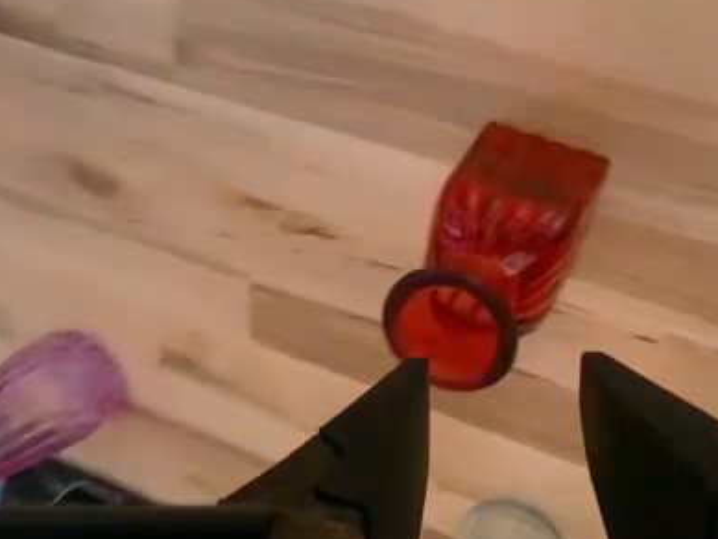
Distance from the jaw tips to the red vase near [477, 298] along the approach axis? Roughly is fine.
0.05 meters.
